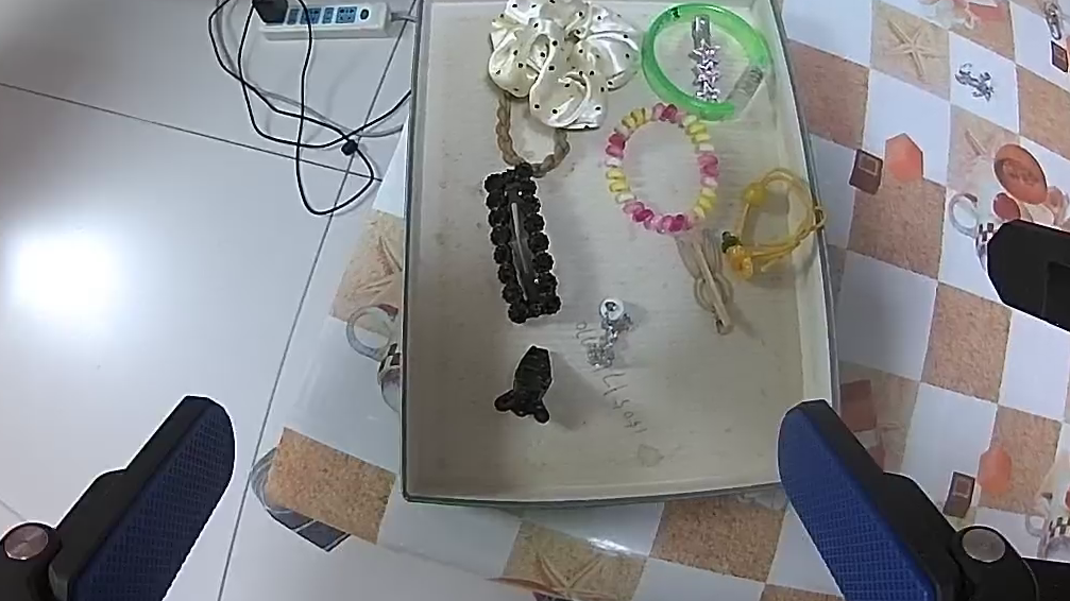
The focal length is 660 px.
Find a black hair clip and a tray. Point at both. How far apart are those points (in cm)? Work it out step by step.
Black hair clip: at (510, 191), depth ≈ 34.6 cm
Tray: at (682, 416), depth ≈ 31.4 cm
Offset across the image ≈ 14.4 cm
Depth offset = 34.6 - 31.4 = 3.2 cm
Distance = sqrt(offset across the image^2 + depth offset^2) = sqrt(14.4^2 + 3.2^2) = 14.8 cm
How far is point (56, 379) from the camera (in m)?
0.90
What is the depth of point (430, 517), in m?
0.30
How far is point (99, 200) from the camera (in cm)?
98.5
